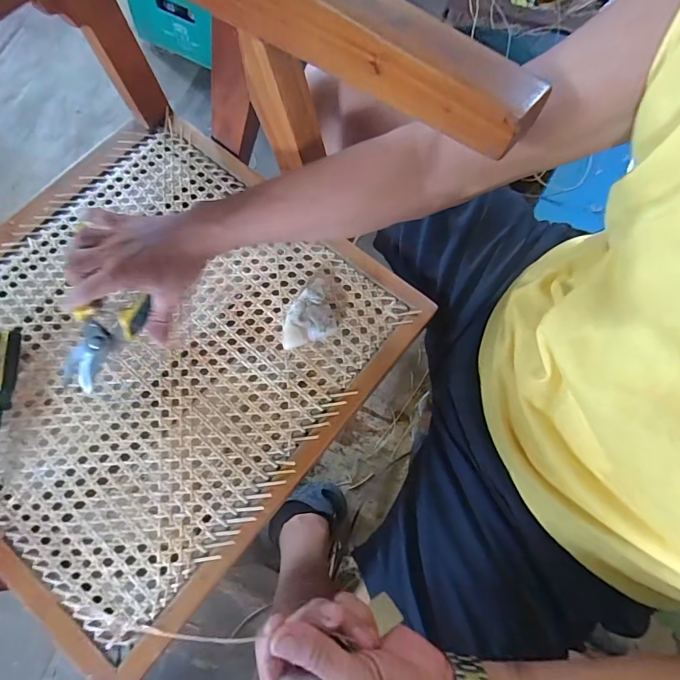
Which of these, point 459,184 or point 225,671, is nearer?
point 459,184

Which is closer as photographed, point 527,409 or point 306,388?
point 527,409

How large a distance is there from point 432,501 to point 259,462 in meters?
0.184

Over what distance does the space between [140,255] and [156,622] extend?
349 millimetres

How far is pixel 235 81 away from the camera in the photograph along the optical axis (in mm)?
393

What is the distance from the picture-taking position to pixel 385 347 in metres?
0.478

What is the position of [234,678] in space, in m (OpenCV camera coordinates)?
(-0.196, 0.614, 0.780)

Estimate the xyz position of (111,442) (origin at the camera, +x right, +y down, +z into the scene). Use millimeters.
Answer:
(-244, 108, 430)

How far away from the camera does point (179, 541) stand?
0.417 m

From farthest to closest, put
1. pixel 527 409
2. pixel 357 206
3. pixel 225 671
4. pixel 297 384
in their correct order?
pixel 225 671, pixel 297 384, pixel 357 206, pixel 527 409

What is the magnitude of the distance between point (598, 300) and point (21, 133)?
1375 mm

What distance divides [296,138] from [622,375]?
345 millimetres

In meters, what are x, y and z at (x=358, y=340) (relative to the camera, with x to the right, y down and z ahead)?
(0.019, -0.001, 0.477)

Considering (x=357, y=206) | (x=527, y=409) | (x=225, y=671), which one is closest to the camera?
(x=527, y=409)

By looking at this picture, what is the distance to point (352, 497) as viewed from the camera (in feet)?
2.879

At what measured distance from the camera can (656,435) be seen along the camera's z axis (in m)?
0.223

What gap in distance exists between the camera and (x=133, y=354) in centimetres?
45.5

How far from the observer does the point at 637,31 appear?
229 mm

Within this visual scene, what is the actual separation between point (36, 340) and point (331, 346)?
0.338 m

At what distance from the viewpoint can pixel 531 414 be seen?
0.324 m

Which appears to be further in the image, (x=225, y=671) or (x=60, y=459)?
(x=225, y=671)

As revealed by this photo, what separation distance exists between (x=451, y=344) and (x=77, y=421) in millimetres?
427

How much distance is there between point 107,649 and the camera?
15.27 inches
